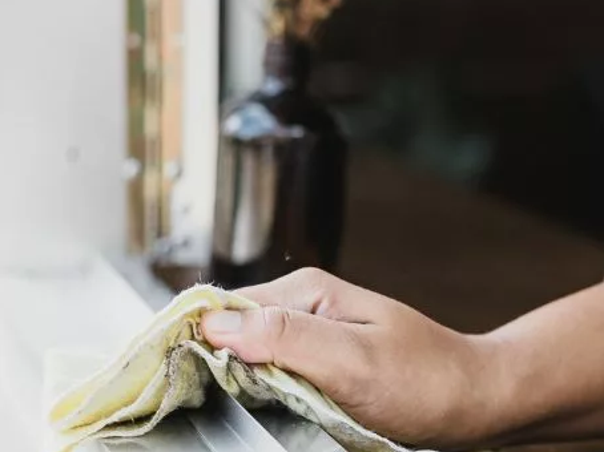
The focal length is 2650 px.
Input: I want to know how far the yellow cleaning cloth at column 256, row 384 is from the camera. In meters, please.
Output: 1.12 m.
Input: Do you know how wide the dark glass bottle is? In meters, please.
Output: 0.07 m.
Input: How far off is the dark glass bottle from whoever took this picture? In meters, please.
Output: 1.46 m.
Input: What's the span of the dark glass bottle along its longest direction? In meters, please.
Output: 0.13 m.
